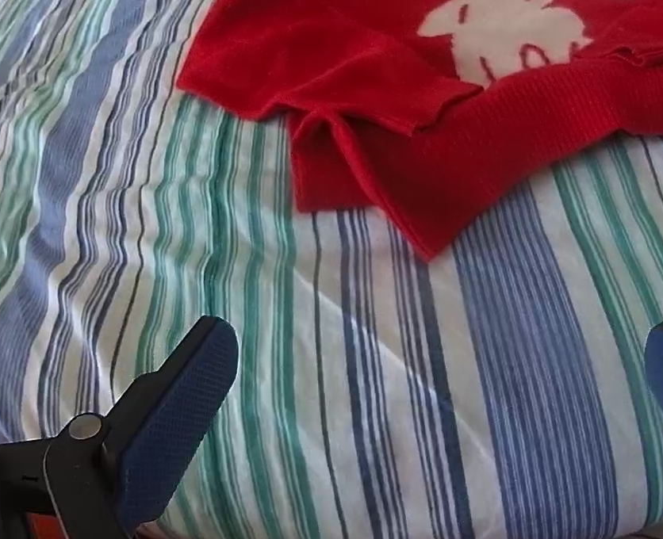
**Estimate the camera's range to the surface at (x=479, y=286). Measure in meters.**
Its depth is about 0.220 m.

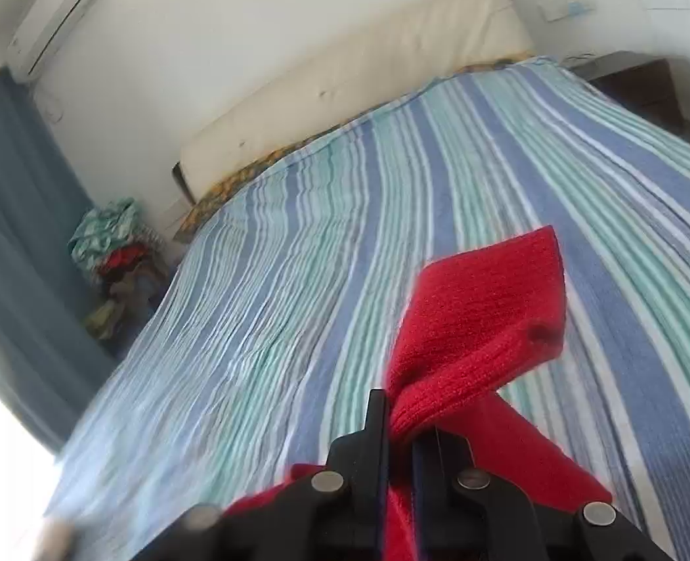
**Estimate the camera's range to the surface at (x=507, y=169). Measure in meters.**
Its depth is about 0.825 m.

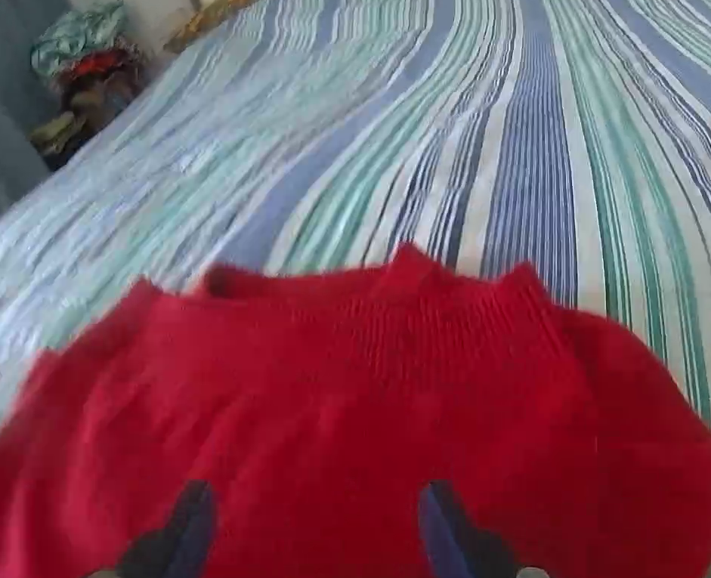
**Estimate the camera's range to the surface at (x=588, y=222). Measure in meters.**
Its depth is about 0.238 m.

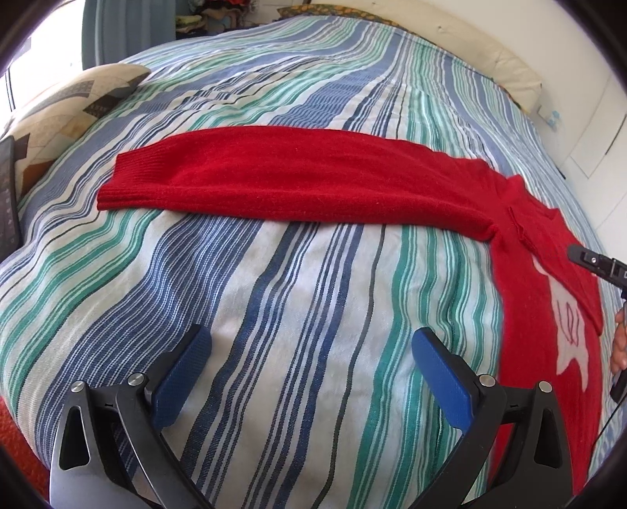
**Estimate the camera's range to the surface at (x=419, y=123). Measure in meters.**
Its depth is about 0.279 m.

